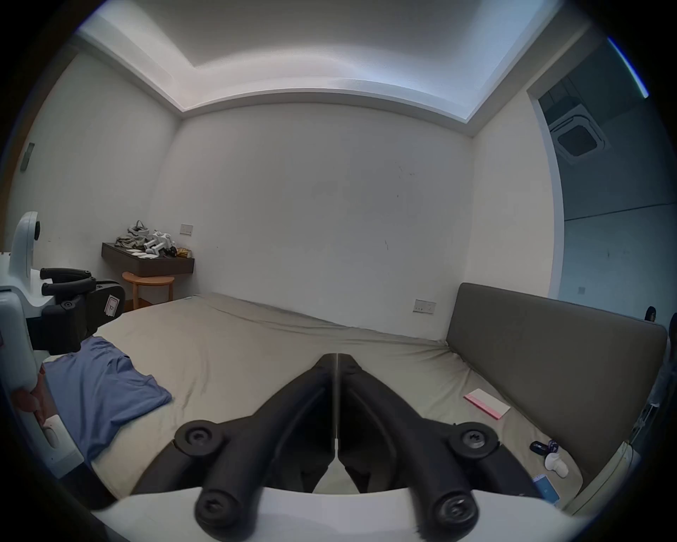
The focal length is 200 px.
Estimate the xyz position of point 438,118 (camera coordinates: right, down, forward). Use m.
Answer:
(0.871, -1.334, 1.266)

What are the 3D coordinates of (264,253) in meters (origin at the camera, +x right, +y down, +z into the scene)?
(-0.573, -0.143, 1.480)

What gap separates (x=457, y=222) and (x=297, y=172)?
4.384 feet

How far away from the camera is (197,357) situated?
61.7cm

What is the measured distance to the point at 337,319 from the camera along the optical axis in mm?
1472

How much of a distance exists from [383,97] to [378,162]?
61.5cm

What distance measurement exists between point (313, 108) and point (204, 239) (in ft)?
5.020

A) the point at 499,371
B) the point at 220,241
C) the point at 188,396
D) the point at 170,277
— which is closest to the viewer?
the point at 188,396

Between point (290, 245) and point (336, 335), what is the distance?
73.8 centimetres

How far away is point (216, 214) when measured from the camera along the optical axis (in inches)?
58.54

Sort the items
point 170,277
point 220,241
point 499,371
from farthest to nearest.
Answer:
point 220,241, point 170,277, point 499,371

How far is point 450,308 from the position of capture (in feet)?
4.667

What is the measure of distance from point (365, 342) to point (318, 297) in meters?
0.490

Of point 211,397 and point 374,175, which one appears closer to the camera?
point 211,397

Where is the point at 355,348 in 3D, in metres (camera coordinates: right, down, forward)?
(0.094, 0.440, 1.087)

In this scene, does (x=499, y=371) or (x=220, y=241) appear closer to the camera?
(x=499, y=371)

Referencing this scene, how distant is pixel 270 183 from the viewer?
4.765 ft

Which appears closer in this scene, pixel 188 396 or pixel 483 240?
pixel 188 396

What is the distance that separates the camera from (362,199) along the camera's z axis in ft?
4.669

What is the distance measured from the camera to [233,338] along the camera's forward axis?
0.874 metres

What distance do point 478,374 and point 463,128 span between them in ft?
6.391

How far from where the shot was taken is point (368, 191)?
1.417m

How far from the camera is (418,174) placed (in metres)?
1.389
